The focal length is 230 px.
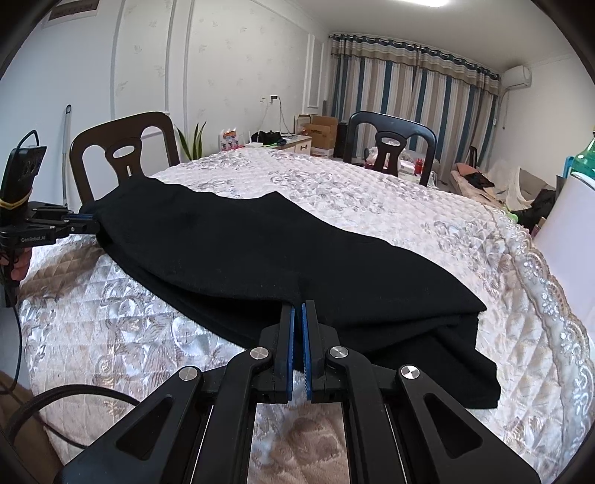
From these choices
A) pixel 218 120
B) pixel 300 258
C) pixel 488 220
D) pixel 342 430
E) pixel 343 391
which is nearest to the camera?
pixel 343 391

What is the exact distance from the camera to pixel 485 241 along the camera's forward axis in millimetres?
282

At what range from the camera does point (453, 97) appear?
2470mm

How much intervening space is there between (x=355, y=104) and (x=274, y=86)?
1848mm

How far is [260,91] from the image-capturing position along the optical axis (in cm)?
209.8

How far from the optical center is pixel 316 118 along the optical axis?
10.320 feet

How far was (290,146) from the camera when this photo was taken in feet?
8.107

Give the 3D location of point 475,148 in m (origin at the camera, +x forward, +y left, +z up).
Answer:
(2.543, -2.877, 1.626)

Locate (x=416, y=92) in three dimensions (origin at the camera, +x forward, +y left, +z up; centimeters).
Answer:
(276.9, -203.8, 265.2)

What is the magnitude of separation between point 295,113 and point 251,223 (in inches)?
129.08

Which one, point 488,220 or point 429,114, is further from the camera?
point 429,114

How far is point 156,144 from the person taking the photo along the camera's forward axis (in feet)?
4.297

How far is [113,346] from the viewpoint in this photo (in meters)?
0.135

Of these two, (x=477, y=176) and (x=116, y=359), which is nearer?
(x=116, y=359)

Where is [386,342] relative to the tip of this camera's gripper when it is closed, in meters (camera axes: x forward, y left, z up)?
(0.021, -0.067, -0.031)

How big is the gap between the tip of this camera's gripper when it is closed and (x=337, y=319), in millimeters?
45

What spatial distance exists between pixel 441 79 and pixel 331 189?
409.3 cm

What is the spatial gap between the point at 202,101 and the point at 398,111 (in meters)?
3.216

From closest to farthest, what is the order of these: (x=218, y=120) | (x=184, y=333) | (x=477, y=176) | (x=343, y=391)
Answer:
1. (x=343, y=391)
2. (x=184, y=333)
3. (x=218, y=120)
4. (x=477, y=176)

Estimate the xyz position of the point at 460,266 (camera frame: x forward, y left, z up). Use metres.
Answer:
(0.260, -0.230, -0.022)

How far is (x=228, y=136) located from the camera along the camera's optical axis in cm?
175.4

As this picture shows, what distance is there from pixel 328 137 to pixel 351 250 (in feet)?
10.979

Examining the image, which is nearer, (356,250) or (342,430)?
(342,430)

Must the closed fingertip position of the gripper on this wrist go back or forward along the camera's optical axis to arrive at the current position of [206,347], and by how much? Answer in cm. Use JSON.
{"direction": "forward", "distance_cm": 2.7}

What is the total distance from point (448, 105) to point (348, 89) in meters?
1.809

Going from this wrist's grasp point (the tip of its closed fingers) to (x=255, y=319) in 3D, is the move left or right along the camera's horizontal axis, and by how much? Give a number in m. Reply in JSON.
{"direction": "left", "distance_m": 0.032}

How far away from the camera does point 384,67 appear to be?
2763 millimetres
